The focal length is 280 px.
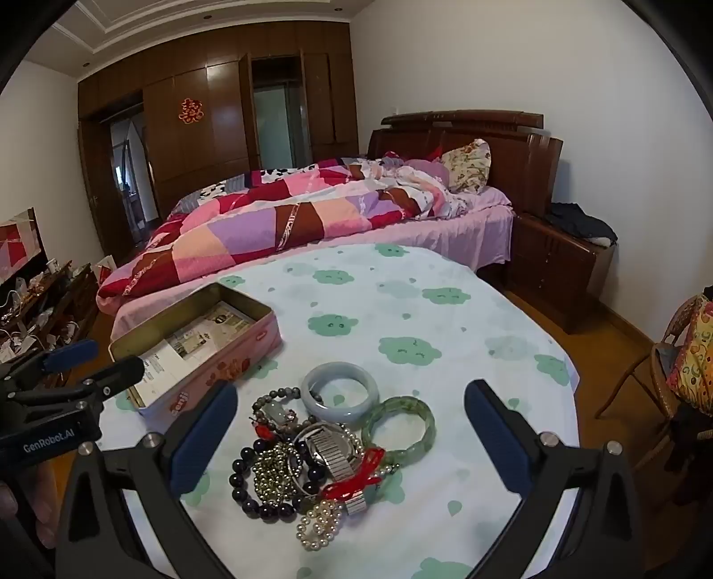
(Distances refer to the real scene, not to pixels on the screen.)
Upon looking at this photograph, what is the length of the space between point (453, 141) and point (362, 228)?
3.980 feet

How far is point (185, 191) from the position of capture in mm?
2616

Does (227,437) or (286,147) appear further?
(286,147)

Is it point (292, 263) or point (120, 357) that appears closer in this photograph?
point (120, 357)

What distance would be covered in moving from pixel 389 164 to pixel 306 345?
6.290 feet

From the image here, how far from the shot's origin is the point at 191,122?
221.2 cm

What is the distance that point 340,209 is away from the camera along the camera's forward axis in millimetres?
1051

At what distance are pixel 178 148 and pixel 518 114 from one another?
3.257 metres

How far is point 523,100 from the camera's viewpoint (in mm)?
1069

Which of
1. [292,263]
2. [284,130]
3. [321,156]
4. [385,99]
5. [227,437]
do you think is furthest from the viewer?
[284,130]

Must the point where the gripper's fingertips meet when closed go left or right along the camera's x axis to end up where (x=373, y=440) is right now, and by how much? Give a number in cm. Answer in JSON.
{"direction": "right", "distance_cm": 2.0}

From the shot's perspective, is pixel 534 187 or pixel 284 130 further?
pixel 284 130

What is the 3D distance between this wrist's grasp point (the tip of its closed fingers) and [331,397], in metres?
0.140

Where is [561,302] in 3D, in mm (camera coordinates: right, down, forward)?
(1065, -8, 1058)

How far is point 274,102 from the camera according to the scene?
307.3 cm

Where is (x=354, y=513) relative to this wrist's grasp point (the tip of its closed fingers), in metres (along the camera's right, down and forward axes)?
(0.004, 0.116, 0.027)

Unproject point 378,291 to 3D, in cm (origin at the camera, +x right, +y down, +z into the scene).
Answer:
(4.4, -1.8, 40.1)

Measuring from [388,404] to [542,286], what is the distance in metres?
1.350

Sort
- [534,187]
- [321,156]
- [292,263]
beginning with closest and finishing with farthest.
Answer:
[292,263] → [534,187] → [321,156]

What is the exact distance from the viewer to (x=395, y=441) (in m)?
0.209

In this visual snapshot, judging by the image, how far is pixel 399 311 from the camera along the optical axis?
358 millimetres

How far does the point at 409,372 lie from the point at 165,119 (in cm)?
350.4

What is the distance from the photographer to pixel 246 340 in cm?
28.2

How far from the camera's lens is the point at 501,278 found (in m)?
1.421

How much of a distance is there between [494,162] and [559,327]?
1014 millimetres

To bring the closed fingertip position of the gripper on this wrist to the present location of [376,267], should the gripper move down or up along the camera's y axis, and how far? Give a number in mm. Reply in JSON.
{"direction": "up", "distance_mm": 100}

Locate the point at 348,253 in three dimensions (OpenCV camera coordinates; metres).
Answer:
(0.001, -0.094, 0.506)
